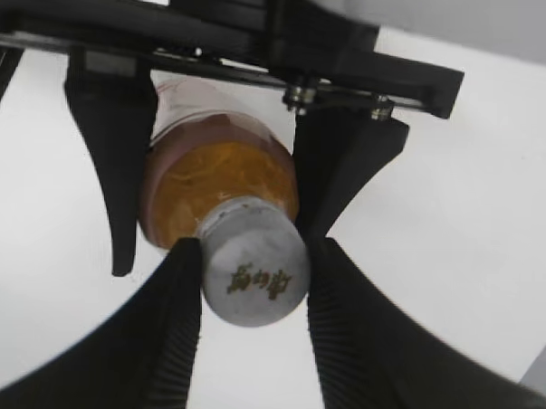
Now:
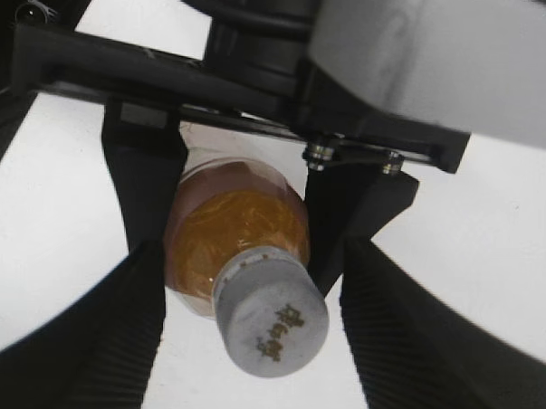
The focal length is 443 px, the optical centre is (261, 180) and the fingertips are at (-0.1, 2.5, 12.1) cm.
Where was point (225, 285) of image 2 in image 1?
[203, 235]
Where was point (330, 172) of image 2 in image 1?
[314, 118]
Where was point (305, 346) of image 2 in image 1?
[287, 295]
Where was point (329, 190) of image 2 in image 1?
[313, 142]
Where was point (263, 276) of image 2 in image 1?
[241, 224]
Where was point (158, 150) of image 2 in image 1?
[127, 98]
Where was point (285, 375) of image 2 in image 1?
[268, 323]
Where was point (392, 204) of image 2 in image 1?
[382, 151]
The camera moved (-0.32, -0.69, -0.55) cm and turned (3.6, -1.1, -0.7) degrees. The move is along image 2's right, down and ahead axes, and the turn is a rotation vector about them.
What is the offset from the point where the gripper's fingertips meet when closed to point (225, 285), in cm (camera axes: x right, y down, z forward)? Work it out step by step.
Same point in image 1: (203, 235)
Lens distortion: small
With the camera's turn undone = (203, 235) rotated by (-3.6, 1.1, 0.7) degrees = (210, 263)
Shift in y = 263 - 285 = -22 px
Pixels from centre = 263 - 180 = 83 px
Depth = (focal length * move down - pixels from centre * move ahead) / shift = (443 * (-0.69) - 83 * (-0.55)) / (-22) = (-305.67 - (-45.65)) / (-22) = -260.02 / (-22) = 11.8 cm
Right of the camera = (x - centre x) * depth / focal length = (225 - 261) * 11.8 / 443 = -1.0 cm
Down from the camera = (y - centre y) * depth / focal length = (285 - 180) * 11.8 / 443 = 2.8 cm
From the fingertips = (right, down, depth) - fingertips = (-1.0, 2.8, 11.8) - (-0.1, 2.5, 12.1) = (-0.9, 0.3, -0.3) cm
If I closed now, would that point be between the fingertips? yes
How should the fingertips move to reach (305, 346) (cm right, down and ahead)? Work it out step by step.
Same point in image 1: (287, 295)
Lens distortion: small
With the camera's turn undone = (287, 295) rotated by (-3.6, 1.1, 0.7) degrees = (295, 326)
Shift in y = 326 - 346 = -20 px
Pixels from centre = 326 - 180 = 146 px
Depth = (focal length * move down - pixels from centre * move ahead) / shift = (443 * (-0.69) - 146 * (-0.55)) / (-20) = (-305.67 - (-80.3)) / (-20) = -225.37 / (-20) = 11.3 cm
Right of the camera = (x - centre x) * depth / focal length = (305 - 261) * 11.3 / 443 = 1.1 cm
Down from the camera = (y - centre y) * depth / focal length = (346 - 180) * 11.3 / 443 = 4.2 cm
From the fingertips = (right, down, depth) - fingertips = (1.1, 4.2, 11.3) - (-0.1, 2.5, 12.1) = (1.2, 1.7, -0.8) cm
If I closed now, would that point be between the fingertips? maybe
